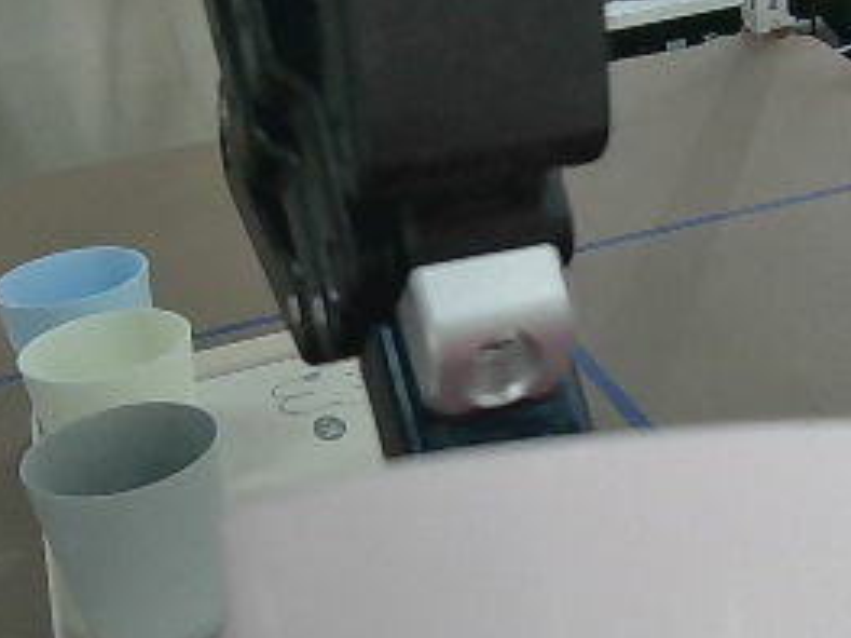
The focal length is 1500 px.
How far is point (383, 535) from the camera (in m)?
0.119
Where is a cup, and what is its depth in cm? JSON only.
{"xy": [153, 558], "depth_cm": 56.1}
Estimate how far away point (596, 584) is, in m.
0.116
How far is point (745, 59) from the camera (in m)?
1.303
